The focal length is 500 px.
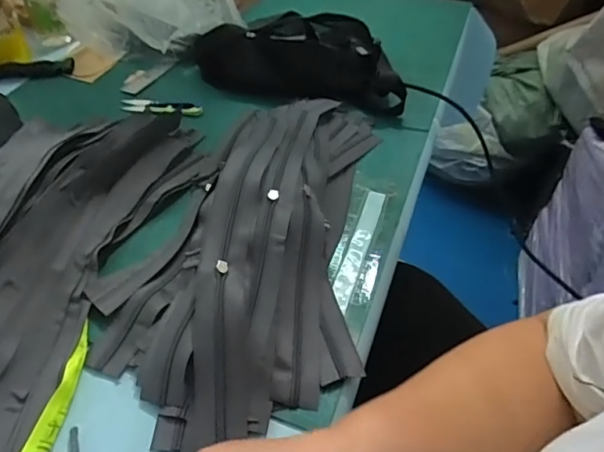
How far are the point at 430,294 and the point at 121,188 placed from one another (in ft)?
1.36

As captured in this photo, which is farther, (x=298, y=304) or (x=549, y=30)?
(x=549, y=30)

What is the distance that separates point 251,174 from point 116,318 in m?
0.18

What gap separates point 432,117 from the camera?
27.11 inches

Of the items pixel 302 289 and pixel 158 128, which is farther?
pixel 158 128

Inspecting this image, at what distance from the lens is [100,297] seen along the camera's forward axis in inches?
17.83

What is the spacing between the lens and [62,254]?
472 millimetres

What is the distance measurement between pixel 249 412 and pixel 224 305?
0.279 ft

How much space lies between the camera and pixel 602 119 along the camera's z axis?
1271 mm

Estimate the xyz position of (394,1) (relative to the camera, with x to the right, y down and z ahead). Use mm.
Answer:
(185, -451, 997)

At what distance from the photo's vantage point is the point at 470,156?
5.073 feet

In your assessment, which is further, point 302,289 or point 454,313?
point 454,313

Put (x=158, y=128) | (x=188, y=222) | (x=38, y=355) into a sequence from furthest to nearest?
(x=158, y=128), (x=188, y=222), (x=38, y=355)

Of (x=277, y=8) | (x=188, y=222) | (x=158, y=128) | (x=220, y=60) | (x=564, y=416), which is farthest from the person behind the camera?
(x=277, y=8)

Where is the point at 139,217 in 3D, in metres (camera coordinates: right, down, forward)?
(-0.175, -0.010, 0.531)

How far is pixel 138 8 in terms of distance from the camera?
0.65 m

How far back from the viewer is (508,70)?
1475 mm

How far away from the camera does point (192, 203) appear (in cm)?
54.7

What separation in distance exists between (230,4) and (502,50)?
1.13m

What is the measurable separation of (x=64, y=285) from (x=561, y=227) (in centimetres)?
112.6

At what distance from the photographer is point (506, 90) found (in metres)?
1.44

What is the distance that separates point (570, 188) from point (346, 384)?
3.396ft

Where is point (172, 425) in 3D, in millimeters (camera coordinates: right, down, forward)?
(-99, 152, 380)
